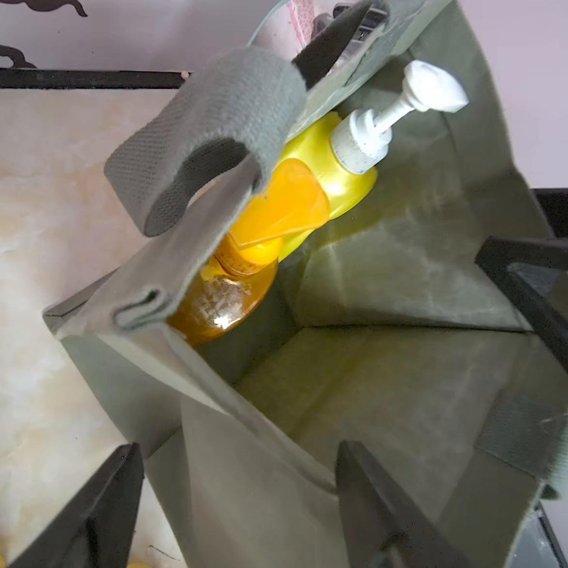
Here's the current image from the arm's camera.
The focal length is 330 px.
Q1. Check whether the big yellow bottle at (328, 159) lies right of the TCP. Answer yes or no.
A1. Yes

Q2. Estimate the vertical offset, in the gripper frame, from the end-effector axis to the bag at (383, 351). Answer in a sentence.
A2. Shift 3.4 inches down.

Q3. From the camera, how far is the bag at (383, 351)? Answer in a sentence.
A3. That's 10.8 inches.

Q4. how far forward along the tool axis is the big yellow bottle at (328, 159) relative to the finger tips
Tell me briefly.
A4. Estimated 6.4 inches.

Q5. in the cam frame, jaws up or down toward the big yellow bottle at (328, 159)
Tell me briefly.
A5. Up, in the image.

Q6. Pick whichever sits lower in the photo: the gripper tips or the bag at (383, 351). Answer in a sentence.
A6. In the photo, the gripper tips appear lower than the bag at (383, 351).

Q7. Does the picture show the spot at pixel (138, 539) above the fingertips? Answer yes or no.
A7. No.

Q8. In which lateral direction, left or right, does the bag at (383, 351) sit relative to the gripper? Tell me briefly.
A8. Right for the bag at (383, 351).

